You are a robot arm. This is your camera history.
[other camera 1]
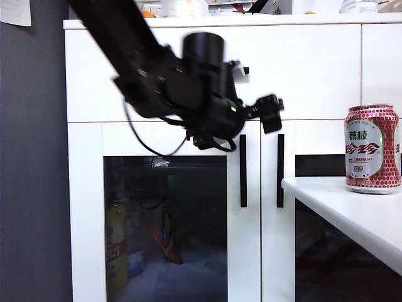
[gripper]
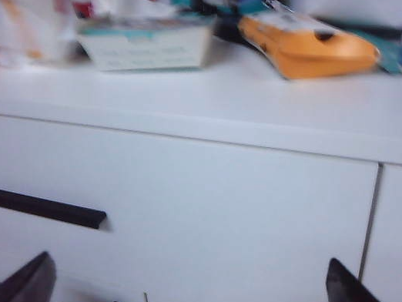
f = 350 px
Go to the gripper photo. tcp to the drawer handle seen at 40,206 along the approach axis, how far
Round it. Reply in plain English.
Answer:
Approximately 18 centimeters.
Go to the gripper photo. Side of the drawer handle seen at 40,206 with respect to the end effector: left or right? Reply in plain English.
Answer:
Confirmed: left.
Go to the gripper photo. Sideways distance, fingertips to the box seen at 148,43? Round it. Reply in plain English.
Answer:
Probably 7 centimeters to the left.
